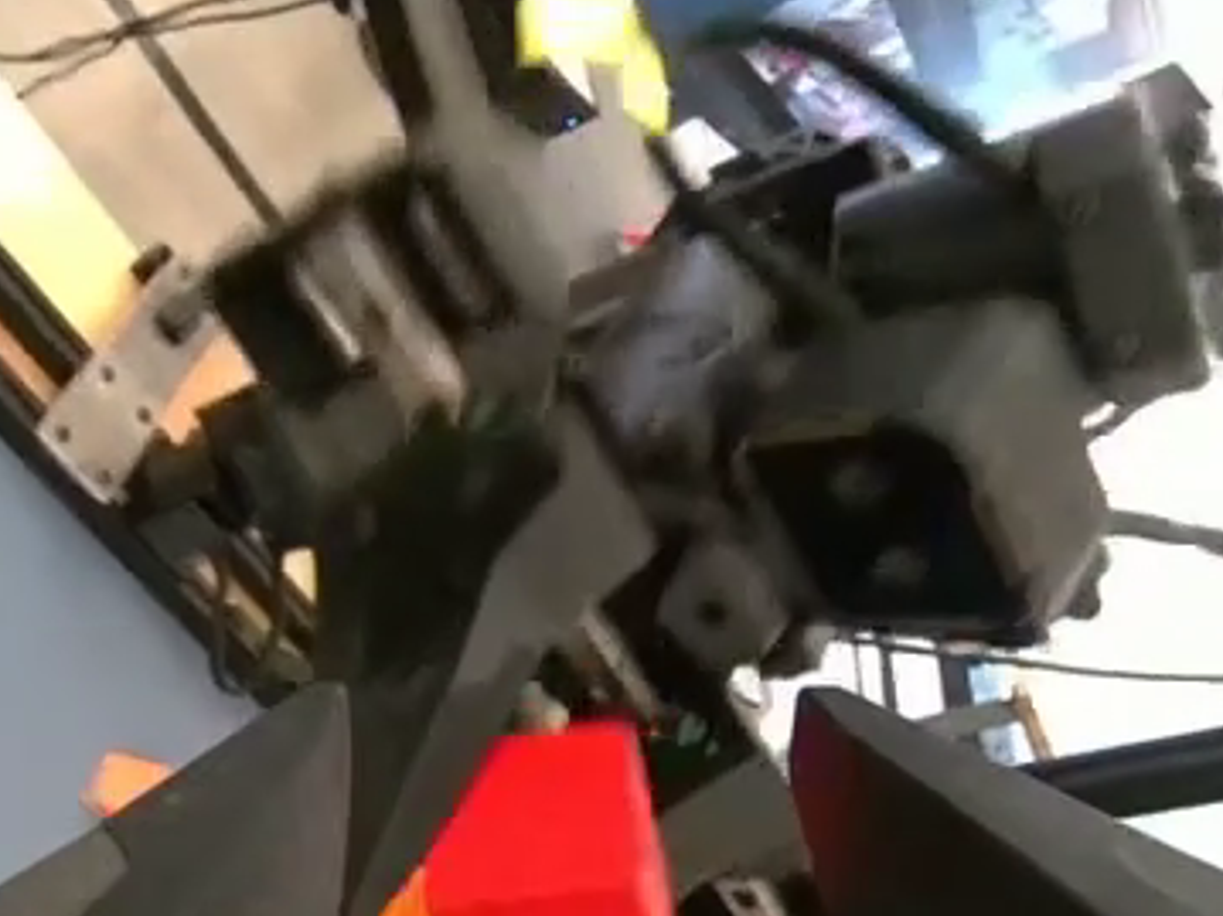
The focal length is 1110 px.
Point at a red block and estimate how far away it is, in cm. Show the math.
Position in the image: (546, 887)
Opposite edges: (432, 909), (663, 865)
Apparent size = √((663 − 432)² + (909 − 865)²) = 235 px
True size ≈ 3.1 cm
Distance from the camera = focal length × true size / apparent size = 1110 × 3.1 / 235 = 14.6 cm
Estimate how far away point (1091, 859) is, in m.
0.068
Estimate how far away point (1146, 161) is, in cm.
19.0
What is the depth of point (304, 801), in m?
0.085
